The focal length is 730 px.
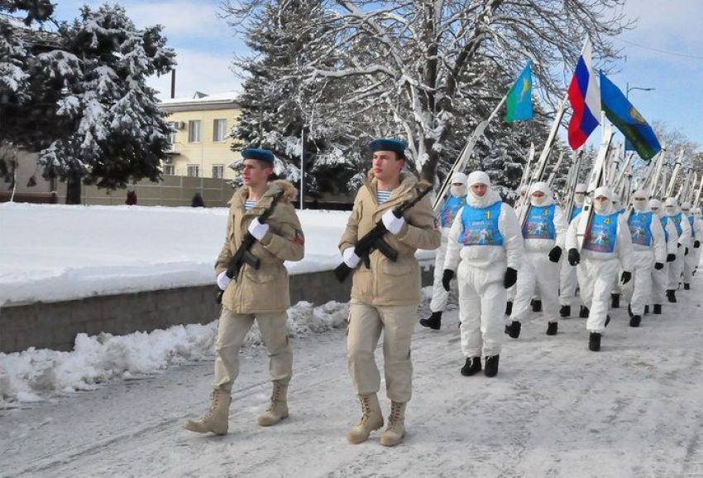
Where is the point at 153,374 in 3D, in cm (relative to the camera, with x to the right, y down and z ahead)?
(-172, 118, 636)

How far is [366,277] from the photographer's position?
4660 mm

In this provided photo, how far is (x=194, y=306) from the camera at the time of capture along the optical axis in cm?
757

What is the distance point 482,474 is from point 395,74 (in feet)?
46.1

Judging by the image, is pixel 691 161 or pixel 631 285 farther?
pixel 691 161

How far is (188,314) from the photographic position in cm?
749

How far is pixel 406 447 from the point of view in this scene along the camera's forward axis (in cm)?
450

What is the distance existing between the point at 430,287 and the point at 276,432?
7.83m

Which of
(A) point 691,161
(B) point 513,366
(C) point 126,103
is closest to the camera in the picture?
(B) point 513,366

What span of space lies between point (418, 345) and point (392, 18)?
11.8 meters

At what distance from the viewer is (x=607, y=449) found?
4516mm

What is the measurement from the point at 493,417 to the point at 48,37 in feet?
101

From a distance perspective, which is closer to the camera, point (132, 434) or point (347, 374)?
point (132, 434)

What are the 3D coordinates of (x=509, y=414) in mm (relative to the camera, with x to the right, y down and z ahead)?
(1144, 1266, 5281)

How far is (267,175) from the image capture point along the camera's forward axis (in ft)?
16.4

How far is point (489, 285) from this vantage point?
6629mm

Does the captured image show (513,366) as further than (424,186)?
Yes

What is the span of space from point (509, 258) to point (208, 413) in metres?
3.18

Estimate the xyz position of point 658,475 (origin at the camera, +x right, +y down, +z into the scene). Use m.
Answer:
(1.73, 1.33, 4.11)

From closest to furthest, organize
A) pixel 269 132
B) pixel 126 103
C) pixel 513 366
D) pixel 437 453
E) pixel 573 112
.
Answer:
pixel 437 453 < pixel 513 366 < pixel 573 112 < pixel 126 103 < pixel 269 132

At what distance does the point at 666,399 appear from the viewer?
19.1ft

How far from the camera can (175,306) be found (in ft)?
24.0

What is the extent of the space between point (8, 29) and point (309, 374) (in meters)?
25.0
